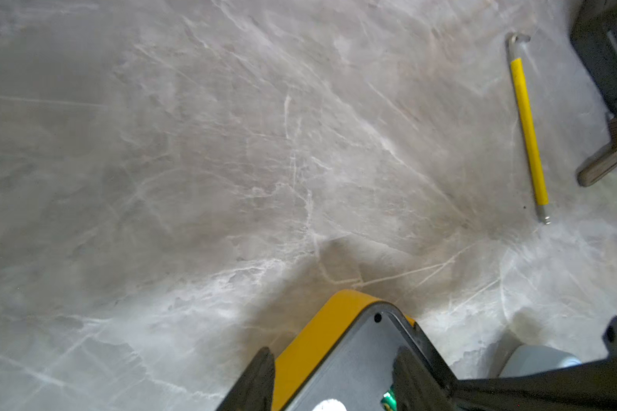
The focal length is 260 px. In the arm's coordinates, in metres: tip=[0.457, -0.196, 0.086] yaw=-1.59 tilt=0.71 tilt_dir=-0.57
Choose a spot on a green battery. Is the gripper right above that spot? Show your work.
Green battery: at (385, 403)
Going straight down, the gripper lands at: (286, 318)
Gap right in the image ≈ 0.048 m
Gap up in the image ≈ -0.040 m
Image right, in the arm's axes = (cos(yaw), sin(yaw)) = (cos(-1.59), sin(-1.59)) = (-0.019, -1.000)
Image up, in the arm's axes = (-sin(yaw), cos(yaw)) = (1.000, -0.019)
Move = gap right × image right + gap up × image up = 0.048 × (-0.019, -1.000) + (-0.040) × (1.000, -0.019) = (-0.041, -0.047) m
New position = tip + move = (0.457, -0.196) + (-0.041, -0.047) = (0.416, -0.243) m
Distance to move = √((-0.041)² + (-0.047)²) = 0.062 m
Lined up (within 0.02 m)? 0.062 ≥ 0.02, so no
